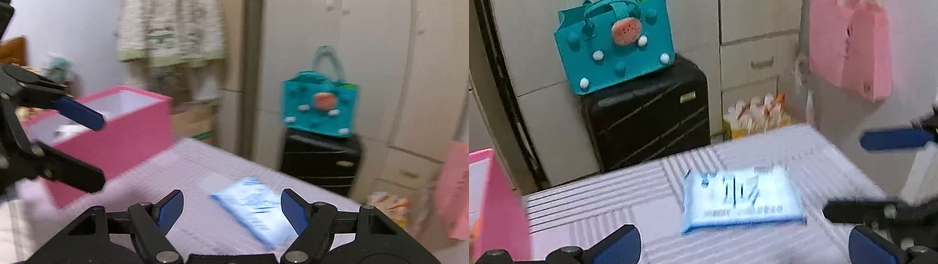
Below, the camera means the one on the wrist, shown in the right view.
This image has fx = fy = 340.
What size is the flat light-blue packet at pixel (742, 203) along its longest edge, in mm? about 131mm
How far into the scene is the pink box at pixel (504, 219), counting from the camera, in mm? about 260mm
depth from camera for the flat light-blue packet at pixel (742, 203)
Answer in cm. about 36.0cm
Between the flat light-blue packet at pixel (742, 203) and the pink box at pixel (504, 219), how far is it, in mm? about 244mm
